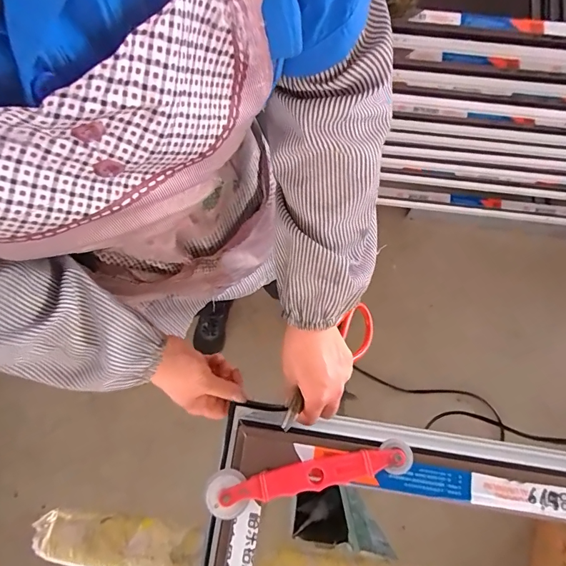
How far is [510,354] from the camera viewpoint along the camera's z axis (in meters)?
1.405

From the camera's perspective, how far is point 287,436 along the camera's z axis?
0.423 metres

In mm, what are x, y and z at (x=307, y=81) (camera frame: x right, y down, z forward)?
(19, -158, 317)

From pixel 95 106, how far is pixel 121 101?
0.042 ft

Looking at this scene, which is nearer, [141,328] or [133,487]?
[141,328]

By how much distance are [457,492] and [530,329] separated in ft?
4.096

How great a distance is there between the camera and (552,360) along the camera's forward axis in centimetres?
139.9

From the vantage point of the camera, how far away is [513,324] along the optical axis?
4.704ft

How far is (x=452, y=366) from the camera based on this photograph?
1385 mm

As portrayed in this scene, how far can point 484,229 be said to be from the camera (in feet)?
4.843

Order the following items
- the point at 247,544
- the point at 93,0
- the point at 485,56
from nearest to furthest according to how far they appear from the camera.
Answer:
the point at 93,0 < the point at 247,544 < the point at 485,56

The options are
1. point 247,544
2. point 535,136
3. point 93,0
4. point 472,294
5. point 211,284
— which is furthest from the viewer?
point 472,294

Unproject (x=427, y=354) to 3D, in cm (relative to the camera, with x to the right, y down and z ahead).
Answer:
(50.8, 24.9, 141.7)

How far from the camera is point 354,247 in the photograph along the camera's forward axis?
40.7 cm

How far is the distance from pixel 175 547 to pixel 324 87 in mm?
505

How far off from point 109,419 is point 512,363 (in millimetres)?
1436

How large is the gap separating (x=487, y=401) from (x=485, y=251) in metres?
0.535

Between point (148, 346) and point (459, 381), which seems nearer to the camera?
point (148, 346)

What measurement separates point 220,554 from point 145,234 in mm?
321

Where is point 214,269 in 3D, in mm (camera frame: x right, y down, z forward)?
(-83, -17, 493)

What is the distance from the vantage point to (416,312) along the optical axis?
4.835 feet

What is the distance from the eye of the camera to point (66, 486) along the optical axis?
1.351m

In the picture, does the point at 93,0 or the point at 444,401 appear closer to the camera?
the point at 93,0
